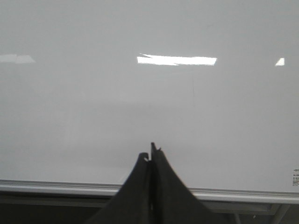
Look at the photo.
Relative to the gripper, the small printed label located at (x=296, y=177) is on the right.
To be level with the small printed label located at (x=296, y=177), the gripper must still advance 9 inches.
